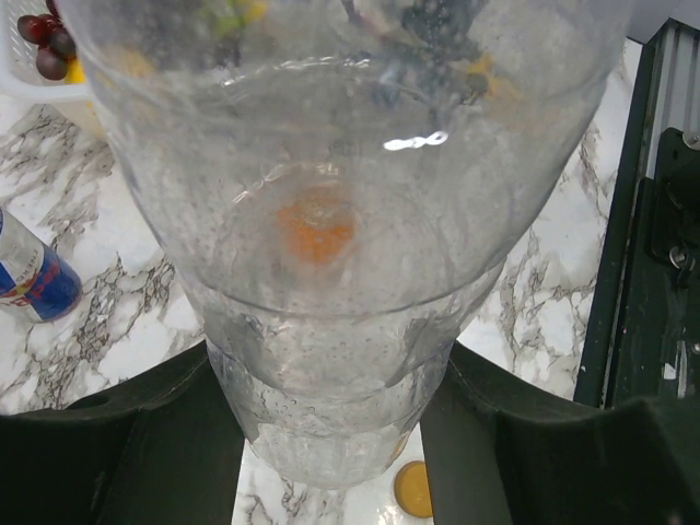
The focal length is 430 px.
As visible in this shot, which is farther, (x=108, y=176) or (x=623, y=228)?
(x=623, y=228)

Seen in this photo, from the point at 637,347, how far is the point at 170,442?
467 mm

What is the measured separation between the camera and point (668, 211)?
0.48 meters

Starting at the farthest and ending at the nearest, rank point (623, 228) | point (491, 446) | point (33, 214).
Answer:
point (623, 228), point (33, 214), point (491, 446)

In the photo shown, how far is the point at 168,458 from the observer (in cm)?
7.6

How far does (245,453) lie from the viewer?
324 millimetres

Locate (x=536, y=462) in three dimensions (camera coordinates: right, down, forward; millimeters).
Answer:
(22, 23, 51)

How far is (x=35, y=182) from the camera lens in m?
0.38

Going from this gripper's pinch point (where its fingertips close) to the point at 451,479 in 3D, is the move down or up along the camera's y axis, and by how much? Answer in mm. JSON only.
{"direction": "down", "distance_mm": 26}

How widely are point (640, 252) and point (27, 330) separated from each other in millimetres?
588

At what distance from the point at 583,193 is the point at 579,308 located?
143 mm

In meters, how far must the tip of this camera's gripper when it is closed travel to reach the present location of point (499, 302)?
0.30

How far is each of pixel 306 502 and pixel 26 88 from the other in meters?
0.36

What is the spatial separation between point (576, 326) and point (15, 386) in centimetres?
48.2

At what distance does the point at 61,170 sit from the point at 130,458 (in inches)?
16.32

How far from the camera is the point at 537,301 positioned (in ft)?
1.37

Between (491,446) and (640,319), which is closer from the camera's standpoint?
(491,446)

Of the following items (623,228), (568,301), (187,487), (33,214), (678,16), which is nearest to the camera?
(187,487)

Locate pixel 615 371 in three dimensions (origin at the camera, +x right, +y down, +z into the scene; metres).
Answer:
(0.252, 0.100, 0.408)

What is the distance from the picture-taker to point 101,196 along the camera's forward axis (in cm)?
38.3

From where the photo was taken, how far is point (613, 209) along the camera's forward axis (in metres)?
0.49

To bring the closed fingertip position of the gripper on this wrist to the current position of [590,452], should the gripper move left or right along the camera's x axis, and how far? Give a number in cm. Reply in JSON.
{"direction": "right", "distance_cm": 3.0}

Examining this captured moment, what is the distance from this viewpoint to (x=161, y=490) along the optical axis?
0.07 meters

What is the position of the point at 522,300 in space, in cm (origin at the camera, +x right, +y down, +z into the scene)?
(16.5, 3.2, 41.7)

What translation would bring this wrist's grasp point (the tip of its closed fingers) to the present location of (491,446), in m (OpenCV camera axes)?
(0.027, 0.008, -0.086)

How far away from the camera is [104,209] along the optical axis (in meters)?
0.38

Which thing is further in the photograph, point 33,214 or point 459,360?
point 33,214
